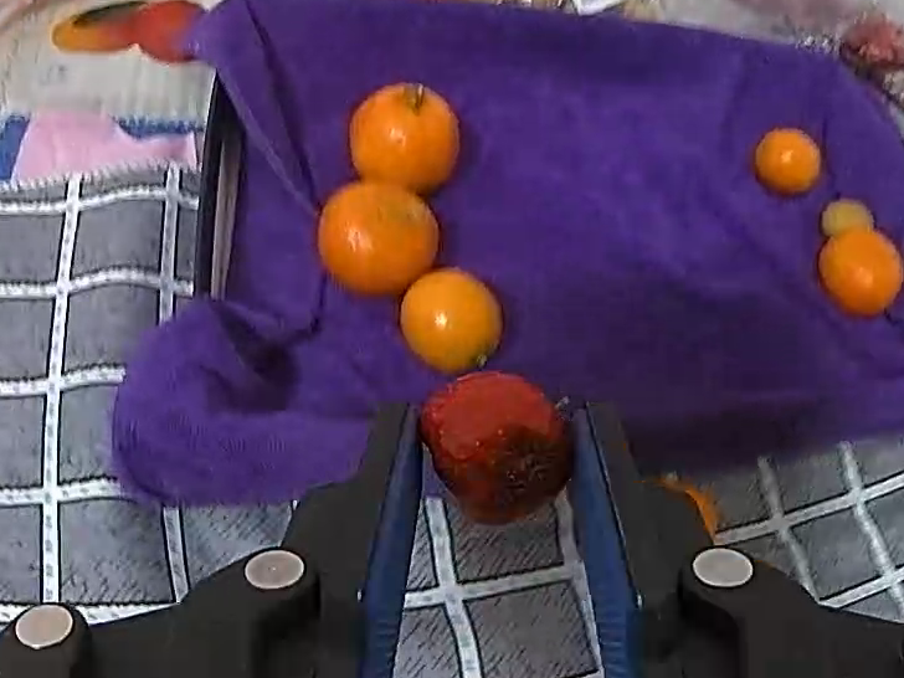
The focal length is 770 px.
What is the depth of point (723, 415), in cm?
23.9
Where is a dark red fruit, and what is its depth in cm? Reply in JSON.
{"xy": [496, 441], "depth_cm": 11.4}
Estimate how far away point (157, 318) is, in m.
0.242
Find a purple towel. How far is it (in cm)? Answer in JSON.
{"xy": [655, 284], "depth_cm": 30.4}
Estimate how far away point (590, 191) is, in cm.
32.5
